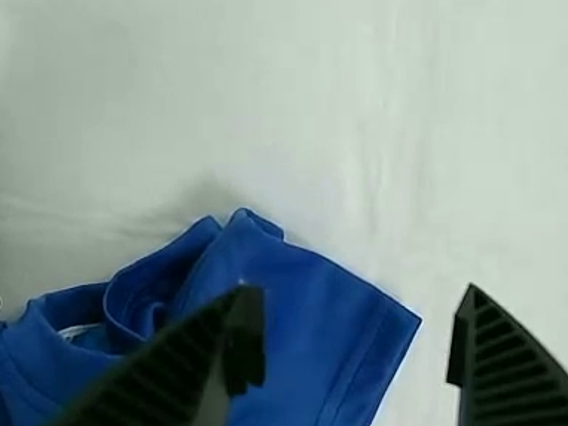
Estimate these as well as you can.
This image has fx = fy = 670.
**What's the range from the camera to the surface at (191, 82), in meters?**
0.272

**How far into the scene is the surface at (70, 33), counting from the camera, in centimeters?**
27.8

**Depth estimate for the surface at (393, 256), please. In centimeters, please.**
26.4

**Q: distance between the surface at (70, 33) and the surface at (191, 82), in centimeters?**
5.5

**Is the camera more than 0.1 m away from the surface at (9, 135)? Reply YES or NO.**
YES

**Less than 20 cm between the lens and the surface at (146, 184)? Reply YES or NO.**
NO

